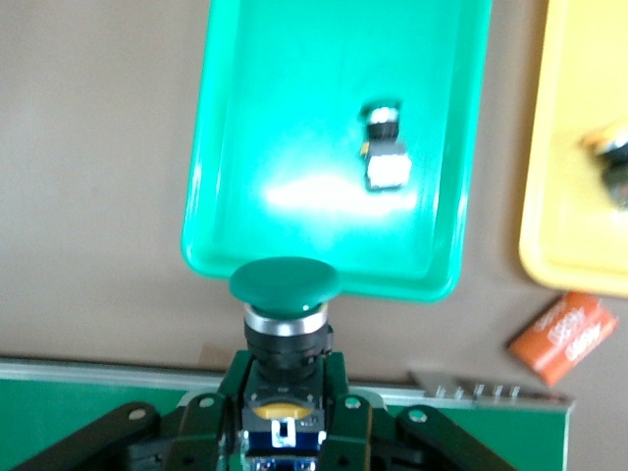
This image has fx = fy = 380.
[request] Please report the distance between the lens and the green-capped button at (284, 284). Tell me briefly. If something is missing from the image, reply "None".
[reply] 0.13 m from the camera.
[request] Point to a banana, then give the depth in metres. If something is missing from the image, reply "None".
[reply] None
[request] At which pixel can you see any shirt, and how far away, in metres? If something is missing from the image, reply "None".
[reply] None
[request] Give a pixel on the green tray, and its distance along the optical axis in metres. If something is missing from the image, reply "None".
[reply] (294, 98), 0.36 m
